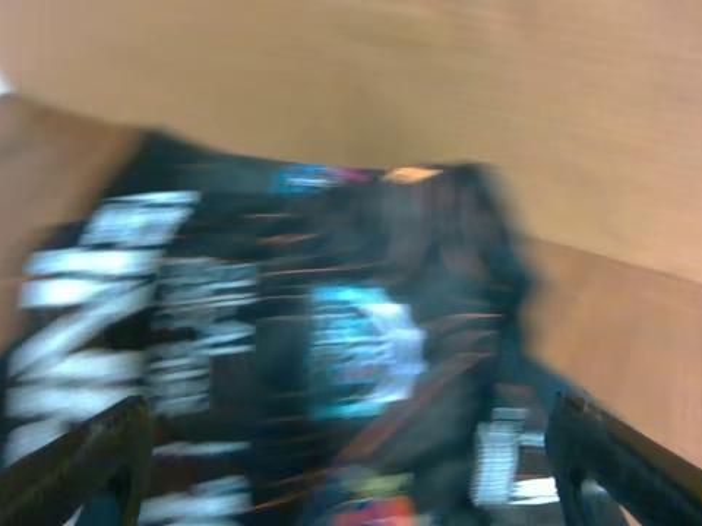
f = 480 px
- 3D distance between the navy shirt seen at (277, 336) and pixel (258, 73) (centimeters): 21.7
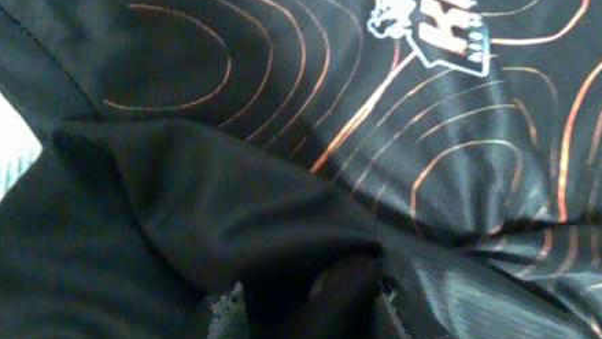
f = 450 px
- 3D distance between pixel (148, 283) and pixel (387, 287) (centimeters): 6.4
